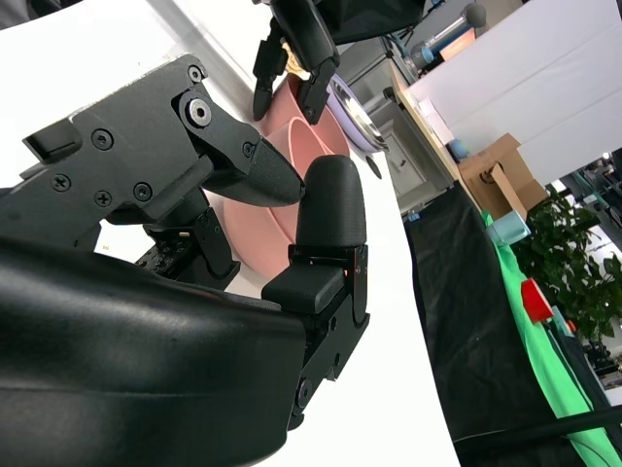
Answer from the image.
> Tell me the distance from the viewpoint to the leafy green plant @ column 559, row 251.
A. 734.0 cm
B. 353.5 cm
B
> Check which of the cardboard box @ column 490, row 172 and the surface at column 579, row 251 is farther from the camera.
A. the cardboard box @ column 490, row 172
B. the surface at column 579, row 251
B
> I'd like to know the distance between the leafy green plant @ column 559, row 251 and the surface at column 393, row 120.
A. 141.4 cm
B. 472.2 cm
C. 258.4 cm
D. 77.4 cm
C
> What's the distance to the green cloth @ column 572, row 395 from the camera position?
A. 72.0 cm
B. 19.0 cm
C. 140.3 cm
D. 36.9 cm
A
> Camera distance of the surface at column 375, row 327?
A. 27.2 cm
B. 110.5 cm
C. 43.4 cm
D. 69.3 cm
C
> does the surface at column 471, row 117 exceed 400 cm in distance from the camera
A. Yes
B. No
B
